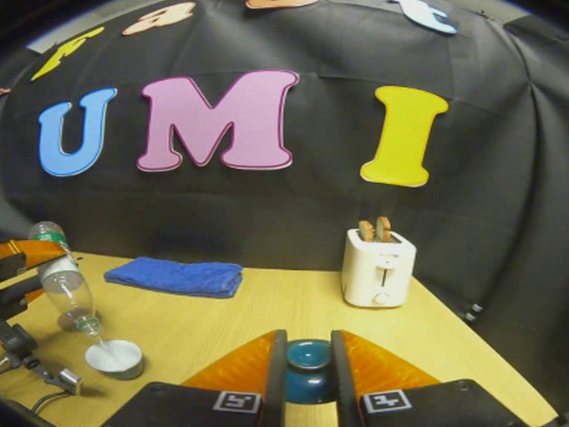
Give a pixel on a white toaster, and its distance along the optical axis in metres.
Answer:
(378, 268), 0.469 metres

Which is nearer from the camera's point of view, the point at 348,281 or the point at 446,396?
the point at 446,396

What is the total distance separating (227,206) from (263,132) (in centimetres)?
22.4

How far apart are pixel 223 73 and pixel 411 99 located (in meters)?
0.443

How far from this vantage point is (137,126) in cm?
58.6

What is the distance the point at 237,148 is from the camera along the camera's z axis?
599 mm

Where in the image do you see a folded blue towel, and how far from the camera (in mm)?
(176,276), 629 mm

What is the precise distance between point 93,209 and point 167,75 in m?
0.479

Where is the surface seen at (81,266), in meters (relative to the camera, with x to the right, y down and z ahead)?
(-0.661, 0.170, 0.656)

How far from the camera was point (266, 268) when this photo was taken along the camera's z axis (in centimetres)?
72.5

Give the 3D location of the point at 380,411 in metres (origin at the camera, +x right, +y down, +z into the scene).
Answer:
(0.027, 0.064, 0.053)

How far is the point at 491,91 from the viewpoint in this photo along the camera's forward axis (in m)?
0.464

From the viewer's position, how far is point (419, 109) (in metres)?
0.520

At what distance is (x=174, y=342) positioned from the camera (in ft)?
1.209

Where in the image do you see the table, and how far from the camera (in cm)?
[239,323], 44.7 cm

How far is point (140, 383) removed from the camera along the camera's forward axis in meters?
0.249

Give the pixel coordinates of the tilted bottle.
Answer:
(65,285)

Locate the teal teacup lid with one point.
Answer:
[307, 363]

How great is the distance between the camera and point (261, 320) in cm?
46.5

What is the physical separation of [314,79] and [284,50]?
117 millimetres

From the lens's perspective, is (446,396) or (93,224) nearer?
(446,396)
